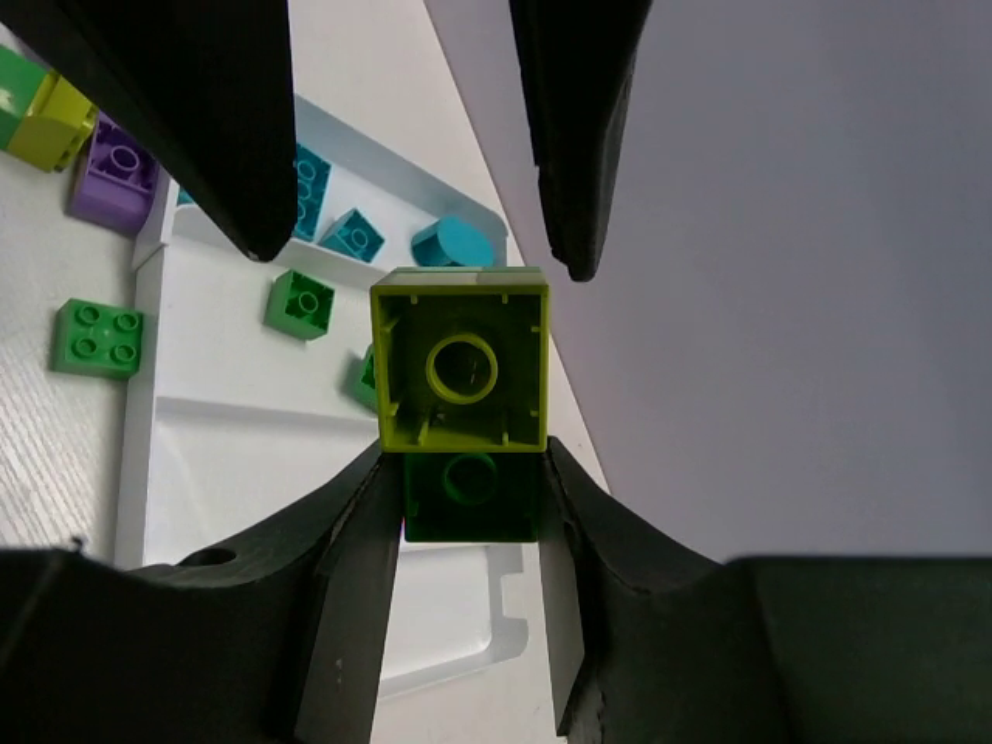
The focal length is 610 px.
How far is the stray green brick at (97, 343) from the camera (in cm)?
28.8
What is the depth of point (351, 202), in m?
0.447
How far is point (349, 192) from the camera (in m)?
0.448
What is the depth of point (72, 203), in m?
0.299
